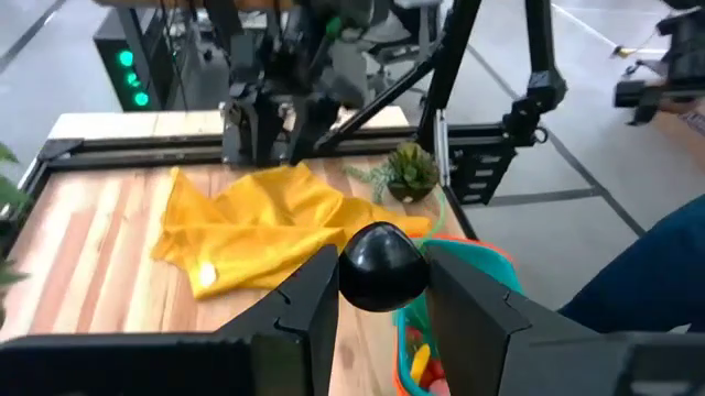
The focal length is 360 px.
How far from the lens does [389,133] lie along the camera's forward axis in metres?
0.81

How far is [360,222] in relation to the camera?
2.102 feet

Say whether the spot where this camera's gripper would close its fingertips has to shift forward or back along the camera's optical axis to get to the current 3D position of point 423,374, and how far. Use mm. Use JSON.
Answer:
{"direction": "forward", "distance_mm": 342}

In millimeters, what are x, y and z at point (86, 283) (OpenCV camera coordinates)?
(-388, 119, 510)

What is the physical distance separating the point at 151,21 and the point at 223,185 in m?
1.50

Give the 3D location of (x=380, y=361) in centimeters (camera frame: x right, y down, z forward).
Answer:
(3.5, 21.7, 48.1)

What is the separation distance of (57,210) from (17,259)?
9.7 centimetres

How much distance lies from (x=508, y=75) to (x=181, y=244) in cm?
323.0

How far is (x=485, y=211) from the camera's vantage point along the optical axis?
1.95m

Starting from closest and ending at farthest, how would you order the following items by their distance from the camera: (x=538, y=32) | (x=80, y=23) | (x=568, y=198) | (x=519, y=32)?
1. (x=538, y=32)
2. (x=568, y=198)
3. (x=80, y=23)
4. (x=519, y=32)

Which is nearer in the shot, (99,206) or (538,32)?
(99,206)

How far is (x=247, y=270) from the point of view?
20.95 inches

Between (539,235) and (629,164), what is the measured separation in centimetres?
112.8

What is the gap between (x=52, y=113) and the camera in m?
2.16

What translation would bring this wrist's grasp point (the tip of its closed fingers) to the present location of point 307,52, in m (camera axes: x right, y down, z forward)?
(-0.060, -0.178, 0.270)

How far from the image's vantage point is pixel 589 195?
2138 mm

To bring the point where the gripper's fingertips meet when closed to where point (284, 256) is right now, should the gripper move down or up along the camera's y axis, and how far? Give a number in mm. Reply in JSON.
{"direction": "down", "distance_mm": 67}

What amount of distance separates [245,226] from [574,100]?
10.663 ft

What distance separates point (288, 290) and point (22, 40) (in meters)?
3.87

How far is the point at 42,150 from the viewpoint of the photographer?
0.66 m

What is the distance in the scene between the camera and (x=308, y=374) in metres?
0.06

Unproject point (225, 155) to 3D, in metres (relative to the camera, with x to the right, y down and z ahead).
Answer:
(-0.253, -0.089, 0.697)

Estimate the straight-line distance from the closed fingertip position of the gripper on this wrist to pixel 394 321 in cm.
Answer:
44.0

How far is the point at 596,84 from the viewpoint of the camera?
3.22m

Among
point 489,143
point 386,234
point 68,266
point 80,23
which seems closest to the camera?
point 386,234

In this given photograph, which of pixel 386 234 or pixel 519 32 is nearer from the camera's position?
pixel 386 234

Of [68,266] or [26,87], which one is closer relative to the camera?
[68,266]
